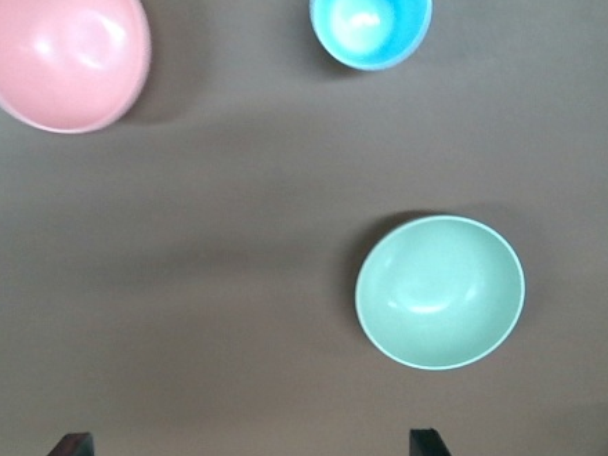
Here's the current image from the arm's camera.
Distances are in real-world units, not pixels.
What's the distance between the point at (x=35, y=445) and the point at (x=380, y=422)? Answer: 0.367 meters
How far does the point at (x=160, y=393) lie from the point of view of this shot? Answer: 0.531 meters
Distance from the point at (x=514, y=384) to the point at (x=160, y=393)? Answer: 0.349 meters
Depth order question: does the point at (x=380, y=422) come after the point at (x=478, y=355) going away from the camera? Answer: yep
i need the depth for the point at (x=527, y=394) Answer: 0.518 meters
